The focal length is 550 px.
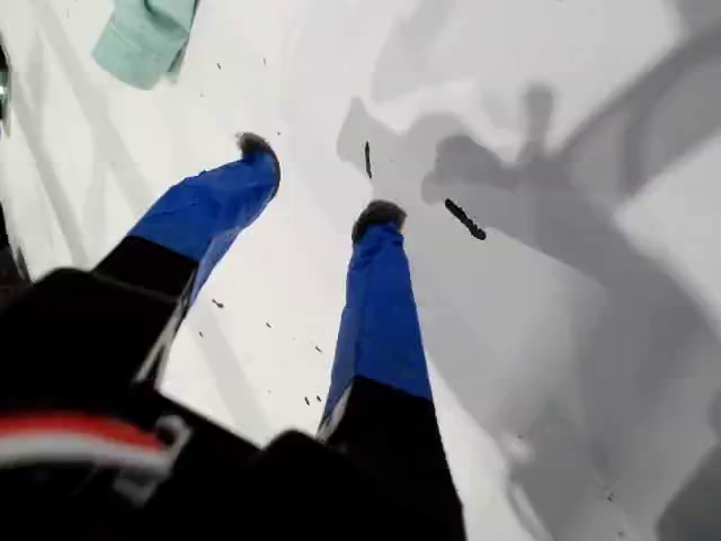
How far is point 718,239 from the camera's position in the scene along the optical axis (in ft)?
0.356
